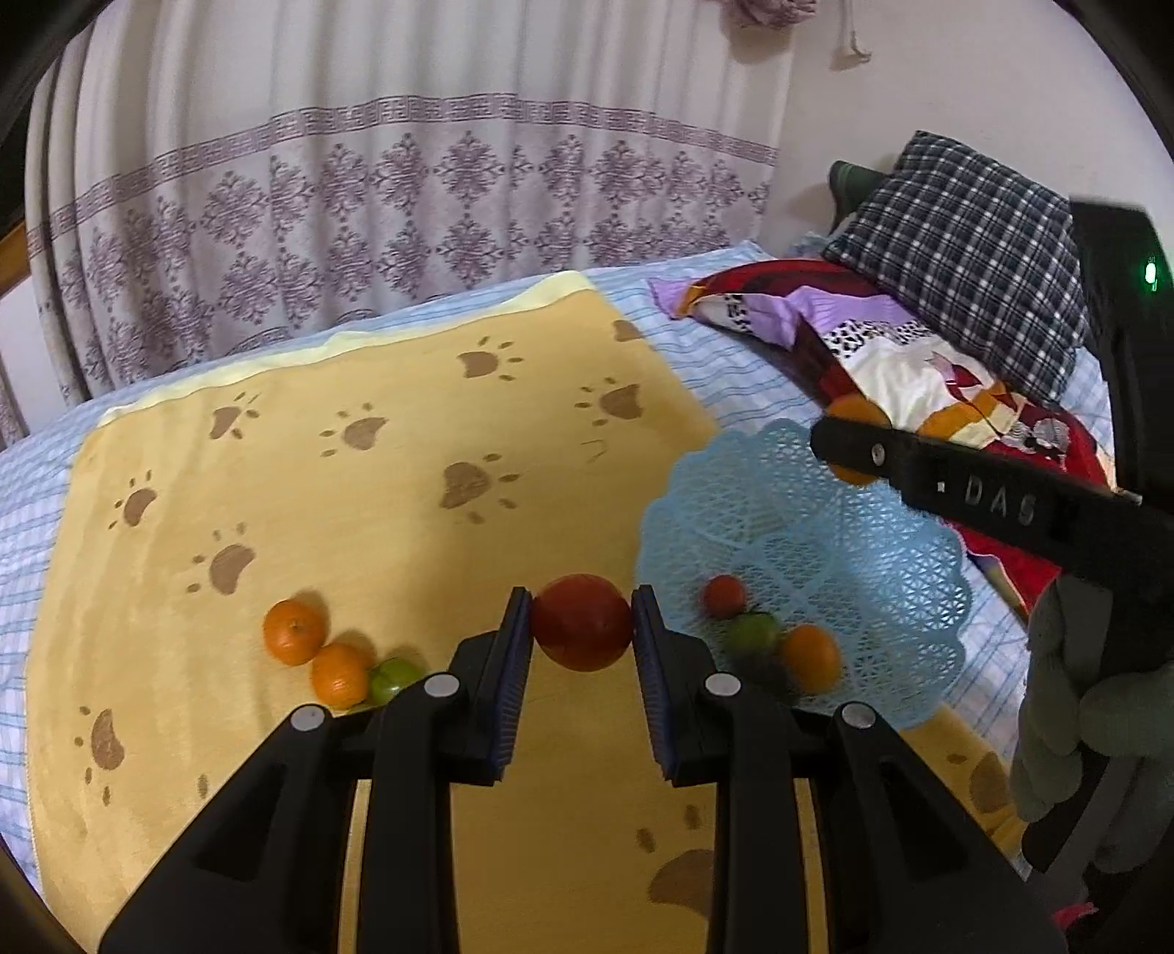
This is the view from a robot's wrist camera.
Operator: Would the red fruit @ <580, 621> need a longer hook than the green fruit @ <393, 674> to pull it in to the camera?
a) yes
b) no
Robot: b
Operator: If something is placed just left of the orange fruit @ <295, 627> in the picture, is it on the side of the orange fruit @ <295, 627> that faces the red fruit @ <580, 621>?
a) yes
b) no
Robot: b
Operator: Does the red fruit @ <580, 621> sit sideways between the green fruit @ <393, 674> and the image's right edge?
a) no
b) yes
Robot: b
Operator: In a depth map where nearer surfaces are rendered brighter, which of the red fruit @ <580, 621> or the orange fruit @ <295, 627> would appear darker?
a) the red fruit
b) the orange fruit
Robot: b
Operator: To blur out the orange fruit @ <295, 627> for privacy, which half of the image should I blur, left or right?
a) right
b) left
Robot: b
